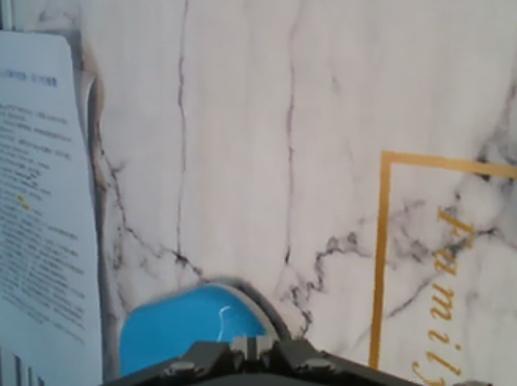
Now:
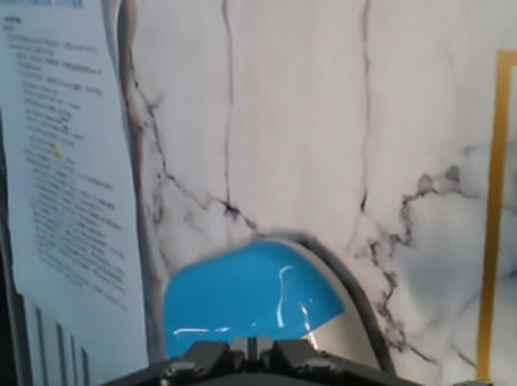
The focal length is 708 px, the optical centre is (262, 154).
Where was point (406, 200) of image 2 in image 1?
[319, 256]
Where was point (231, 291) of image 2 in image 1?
[180, 327]
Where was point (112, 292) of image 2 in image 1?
[71, 328]
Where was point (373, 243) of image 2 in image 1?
[294, 289]
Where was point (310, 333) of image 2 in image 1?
hidden
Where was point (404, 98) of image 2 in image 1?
[317, 179]
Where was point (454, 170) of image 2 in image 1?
[353, 235]
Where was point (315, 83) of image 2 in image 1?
[251, 163]
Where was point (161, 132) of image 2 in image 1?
[122, 192]
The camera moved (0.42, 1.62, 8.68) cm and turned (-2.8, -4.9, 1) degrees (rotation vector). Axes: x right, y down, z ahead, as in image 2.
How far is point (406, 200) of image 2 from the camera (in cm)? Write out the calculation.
In image 1: (319, 256)
Lens distortion: small
Corrected for the turn = (319, 256) rotated by (2.8, 4.9, -1) degrees = (381, 220)
Shift in x = 381 - 406 = -25 px
Pixels from centre = 381 - 262 = 119 px
Depth = (focal length * move right - pixels from centre * move ahead) / shift = (708 * 0.42 - 119 * 8.68) / (-25) = (297.36 - 1032.92) / (-25) = -735.56 / (-25) = 29.4 cm
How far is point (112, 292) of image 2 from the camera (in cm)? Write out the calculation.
In image 1: (71, 328)
Lens distortion: small
Corrected for the turn = (71, 328) rotated by (2.8, 4.9, -1) degrees = (139, 291)
Shift in x = 139 - 112 = 27 px
Pixels from centre = 139 - 262 = -123 px
Depth = (focal length * move right - pixels from centre * move ahead) / shift = (708 * 0.42 - (-123) * 8.68) / 27 = (297.36 - (-1067.64)) / 27 = 1365 / 27 = 50.6 cm
